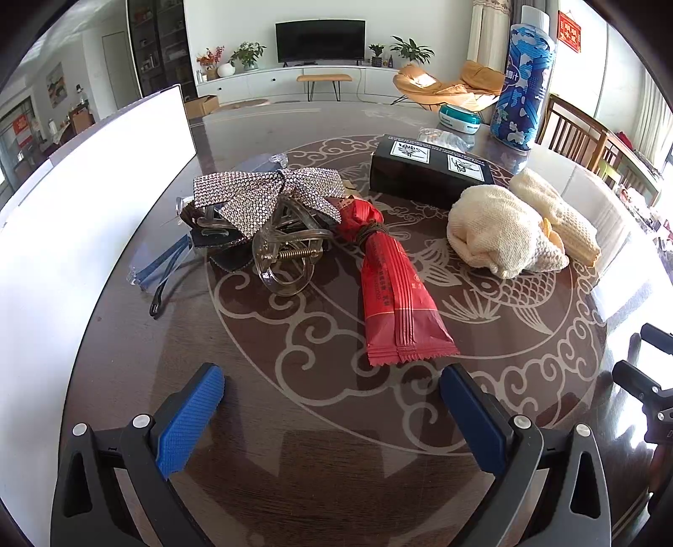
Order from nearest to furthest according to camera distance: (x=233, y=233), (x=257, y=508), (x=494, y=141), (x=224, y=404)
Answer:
(x=257, y=508) → (x=224, y=404) → (x=233, y=233) → (x=494, y=141)

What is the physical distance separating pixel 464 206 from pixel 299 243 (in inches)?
3.79

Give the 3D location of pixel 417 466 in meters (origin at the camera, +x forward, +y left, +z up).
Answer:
(0.082, -0.035, -0.069)

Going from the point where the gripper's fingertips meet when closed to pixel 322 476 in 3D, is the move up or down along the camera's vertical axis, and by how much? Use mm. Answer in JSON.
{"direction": "down", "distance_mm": 35}

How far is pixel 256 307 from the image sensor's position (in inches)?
4.93

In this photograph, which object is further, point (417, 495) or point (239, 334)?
point (239, 334)

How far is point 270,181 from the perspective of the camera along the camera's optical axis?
0.108 metres

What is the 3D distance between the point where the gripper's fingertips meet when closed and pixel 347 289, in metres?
0.037

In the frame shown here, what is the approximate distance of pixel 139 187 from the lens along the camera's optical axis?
0.529 feet

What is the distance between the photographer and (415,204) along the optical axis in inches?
6.89

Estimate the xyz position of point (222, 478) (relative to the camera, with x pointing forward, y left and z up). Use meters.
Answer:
(0.078, 0.043, -0.075)

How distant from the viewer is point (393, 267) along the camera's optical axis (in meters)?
0.102

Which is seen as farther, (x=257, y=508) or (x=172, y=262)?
(x=172, y=262)

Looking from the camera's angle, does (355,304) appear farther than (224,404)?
Yes

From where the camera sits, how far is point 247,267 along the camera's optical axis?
14.1 cm

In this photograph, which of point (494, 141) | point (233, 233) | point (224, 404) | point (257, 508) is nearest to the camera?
point (257, 508)

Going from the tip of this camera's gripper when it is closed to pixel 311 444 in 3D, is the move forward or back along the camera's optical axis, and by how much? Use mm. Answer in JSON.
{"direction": "back", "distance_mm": 42}

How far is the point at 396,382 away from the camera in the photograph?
10.3 centimetres

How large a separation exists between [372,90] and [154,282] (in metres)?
2.473

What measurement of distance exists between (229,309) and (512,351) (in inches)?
5.87

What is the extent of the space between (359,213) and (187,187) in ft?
0.566

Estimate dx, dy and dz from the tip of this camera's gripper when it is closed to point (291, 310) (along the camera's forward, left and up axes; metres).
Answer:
(-0.006, 0.018, 0.026)

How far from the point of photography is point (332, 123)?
0.928ft

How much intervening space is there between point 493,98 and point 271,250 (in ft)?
6.512

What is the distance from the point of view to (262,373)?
0.347ft

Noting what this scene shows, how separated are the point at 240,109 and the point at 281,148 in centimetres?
25.3

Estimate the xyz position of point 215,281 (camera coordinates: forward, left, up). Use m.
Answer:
(0.135, 0.064, 0.006)
